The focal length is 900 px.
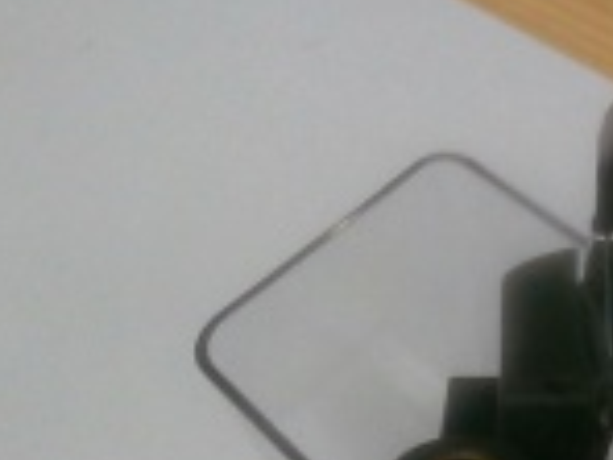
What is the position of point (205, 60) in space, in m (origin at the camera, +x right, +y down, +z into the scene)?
(-0.036, -0.065, 0.368)

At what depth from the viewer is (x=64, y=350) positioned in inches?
11.56

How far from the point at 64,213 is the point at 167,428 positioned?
0.323 feet

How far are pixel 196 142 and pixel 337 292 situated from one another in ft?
0.385

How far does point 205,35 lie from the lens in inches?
14.90

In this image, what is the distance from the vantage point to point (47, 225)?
0.330 metres

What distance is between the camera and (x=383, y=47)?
0.352 metres

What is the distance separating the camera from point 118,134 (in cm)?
35.2

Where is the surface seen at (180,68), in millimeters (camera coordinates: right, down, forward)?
(-45, -61, 369)

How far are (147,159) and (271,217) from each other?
0.187ft

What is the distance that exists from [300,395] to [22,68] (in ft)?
0.687

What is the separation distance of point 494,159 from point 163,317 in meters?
0.118

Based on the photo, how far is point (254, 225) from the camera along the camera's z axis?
30.9 cm

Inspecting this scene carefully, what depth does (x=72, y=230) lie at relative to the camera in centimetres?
32.5

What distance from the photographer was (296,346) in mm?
245

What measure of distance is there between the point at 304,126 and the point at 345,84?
0.080 ft

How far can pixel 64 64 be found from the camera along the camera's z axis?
1.261 feet

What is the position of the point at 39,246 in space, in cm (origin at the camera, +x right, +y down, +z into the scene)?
(-8.4, 0.6, 32.4)
